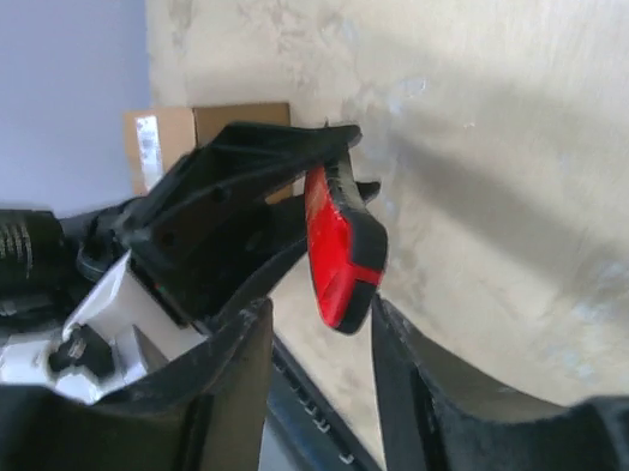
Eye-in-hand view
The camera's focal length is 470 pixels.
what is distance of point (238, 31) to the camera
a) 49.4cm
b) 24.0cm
a)

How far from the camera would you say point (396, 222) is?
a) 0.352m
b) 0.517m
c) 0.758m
a)

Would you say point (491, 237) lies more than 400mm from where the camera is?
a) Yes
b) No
b)

